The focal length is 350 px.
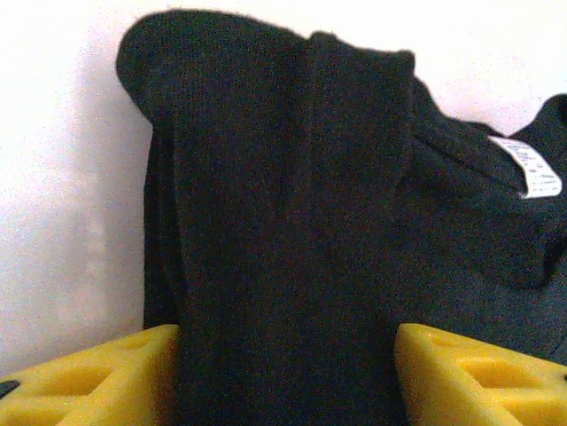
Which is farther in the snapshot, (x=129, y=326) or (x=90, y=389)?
(x=129, y=326)

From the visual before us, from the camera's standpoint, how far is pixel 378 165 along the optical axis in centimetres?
8.9

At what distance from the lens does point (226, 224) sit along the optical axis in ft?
0.242

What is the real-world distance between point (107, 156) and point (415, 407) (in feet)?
0.322

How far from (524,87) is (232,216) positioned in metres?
0.302

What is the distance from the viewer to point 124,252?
91mm

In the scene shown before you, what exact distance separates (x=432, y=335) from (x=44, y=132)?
104 millimetres

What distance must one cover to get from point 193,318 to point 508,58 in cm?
30.0

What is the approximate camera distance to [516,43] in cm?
27.2

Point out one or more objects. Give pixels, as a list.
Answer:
- white label (538,169)

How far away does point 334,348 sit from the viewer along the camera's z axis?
8.2cm

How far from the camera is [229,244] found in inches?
2.91

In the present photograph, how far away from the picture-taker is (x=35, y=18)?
0.275 ft

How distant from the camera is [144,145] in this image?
3.80 inches

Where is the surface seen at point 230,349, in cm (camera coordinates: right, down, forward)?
(-1.1, 2.9, 7.3)

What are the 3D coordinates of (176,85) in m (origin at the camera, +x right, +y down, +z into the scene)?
(-0.022, -0.026, 0.073)

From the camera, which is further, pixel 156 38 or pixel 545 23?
pixel 545 23

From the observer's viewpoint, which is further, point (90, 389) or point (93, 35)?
point (93, 35)
